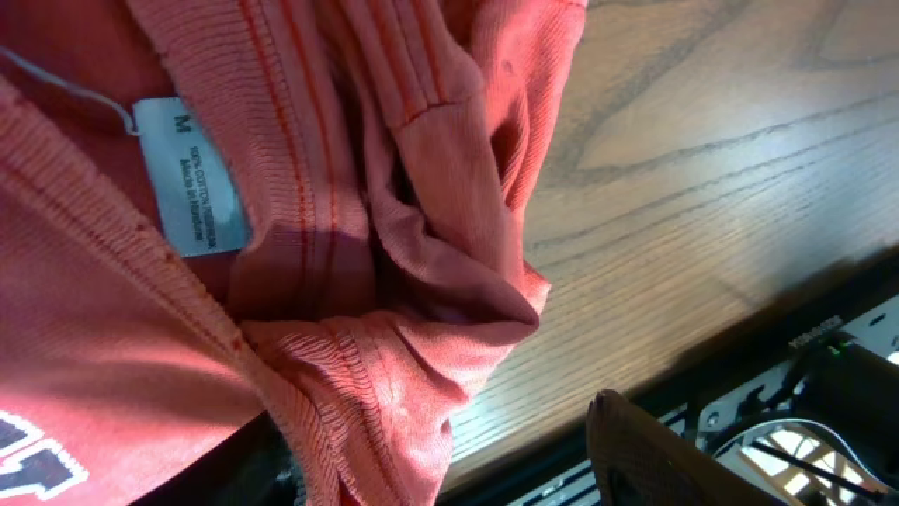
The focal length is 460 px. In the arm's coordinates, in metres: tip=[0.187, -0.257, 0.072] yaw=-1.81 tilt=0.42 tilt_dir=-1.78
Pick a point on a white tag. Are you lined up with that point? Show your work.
White tag: pixel (201, 210)
Spot straight below the gripper: (429, 381)
Error right in the image ≈ -0.040 m
Error up in the image ≈ 0.038 m
Image right, in the arm's axes = (cos(yaw), sin(yaw)) = (cos(-1.81), sin(-1.81)) = (-0.237, -0.972)
Image up, in the arm's axes = (-sin(yaw), cos(yaw)) = (0.972, -0.237)
Move = error right × image right + error up × image up = -0.040 × (-0.237, -0.972) + 0.038 × (0.972, -0.237) = (0.046, 0.030) m
Goal = tip + move = (0.187, -0.257) + (0.046, 0.030) = (0.233, -0.227) m
Distance to move = √(0.046² + 0.030²) = 0.055 m
Lined up (within 0.02 m)? 0.055 ≥ 0.02, so no
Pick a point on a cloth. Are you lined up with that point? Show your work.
Cloth: pixel (372, 104)
Spot straight below the gripper: (429, 381)
Error right in the image ≈ -0.004 m
Error up in the image ≈ 0.059 m
Image right, in the arm's axes = (cos(yaw), sin(yaw)) = (cos(-1.81), sin(-1.81)) = (-0.237, -0.972)
Image up, in the arm's axes = (-sin(yaw), cos(yaw)) = (0.972, -0.237)
Move = error right × image right + error up × image up = -0.004 × (-0.237, -0.972) + 0.059 × (0.972, -0.237) = (0.058, -0.010) m
Goal = tip + move = (0.187, -0.257) + (0.058, -0.010) = (0.245, -0.267) m
Distance to move = √(0.058² + (-0.010)²) = 0.059 m
Lined up (within 0.02 m)? 0.059 ≥ 0.02, so no
